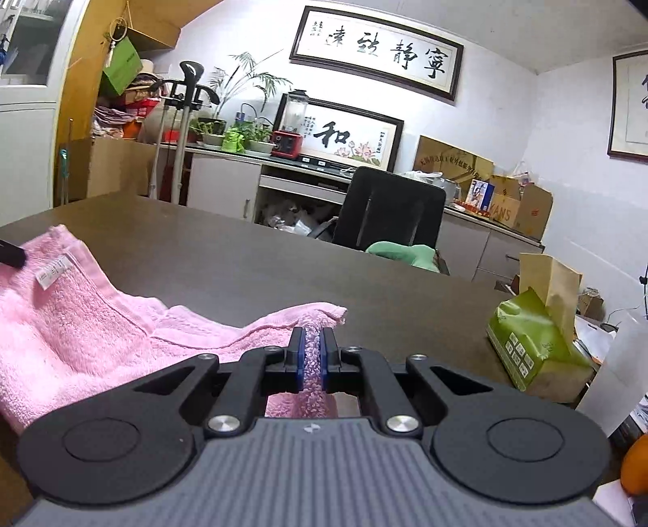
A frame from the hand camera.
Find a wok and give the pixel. I can't answer that: there isn't a wok in the photo.
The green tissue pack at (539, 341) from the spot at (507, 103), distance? ~2.30 m
